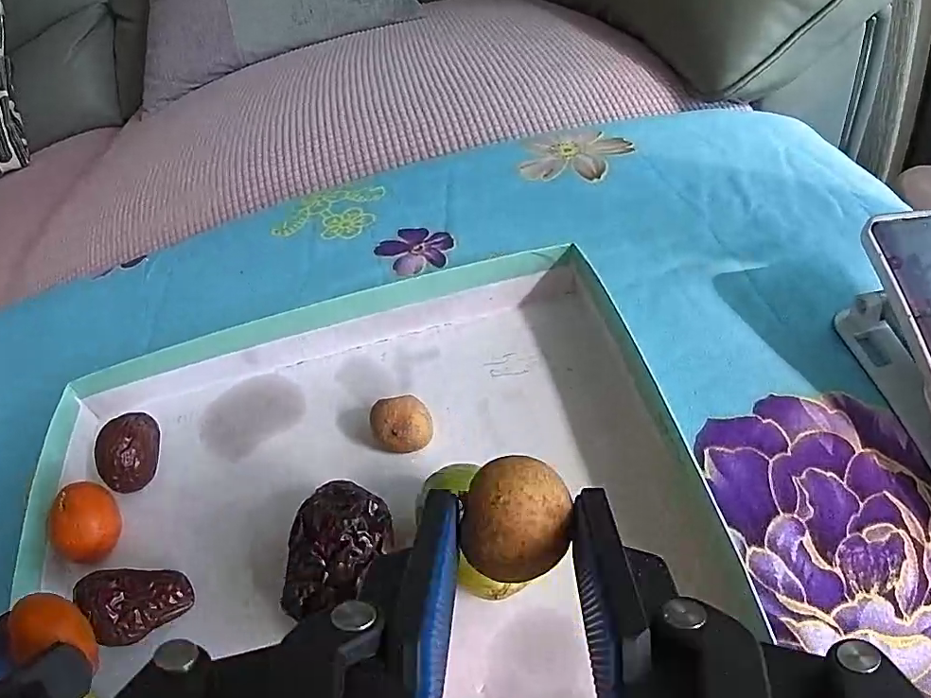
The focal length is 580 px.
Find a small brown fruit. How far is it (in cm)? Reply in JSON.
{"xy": [400, 421], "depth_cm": 22.7}
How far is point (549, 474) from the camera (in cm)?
11.5
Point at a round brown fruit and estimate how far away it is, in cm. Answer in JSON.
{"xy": [516, 534], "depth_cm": 10.9}
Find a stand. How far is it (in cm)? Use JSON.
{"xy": [894, 371], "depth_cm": 22.8}
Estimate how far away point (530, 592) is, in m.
0.193
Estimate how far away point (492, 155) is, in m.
0.392
